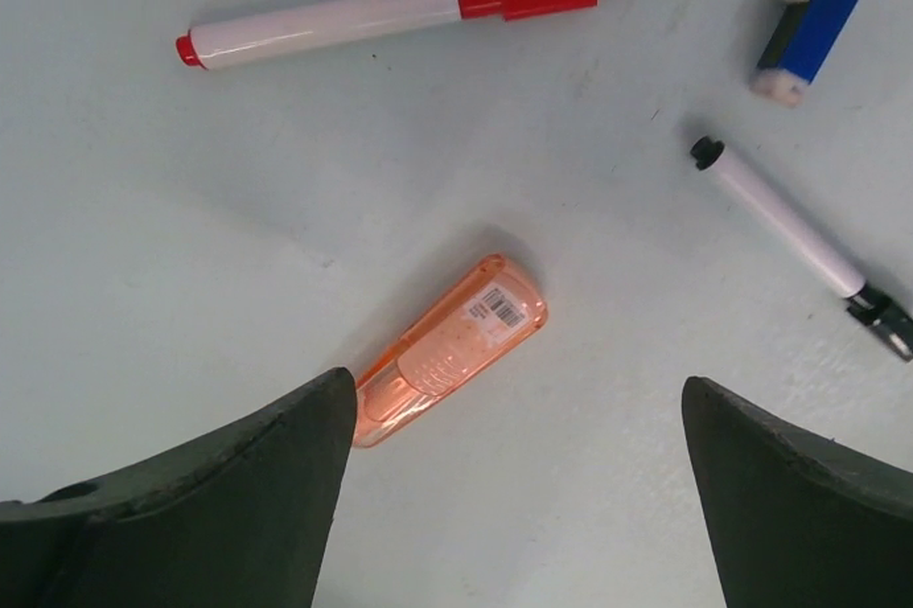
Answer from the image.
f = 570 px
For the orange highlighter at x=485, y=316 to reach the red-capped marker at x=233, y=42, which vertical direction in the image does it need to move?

up

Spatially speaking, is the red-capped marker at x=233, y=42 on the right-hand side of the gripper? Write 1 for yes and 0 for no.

0

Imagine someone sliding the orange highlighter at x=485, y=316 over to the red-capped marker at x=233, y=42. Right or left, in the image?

left

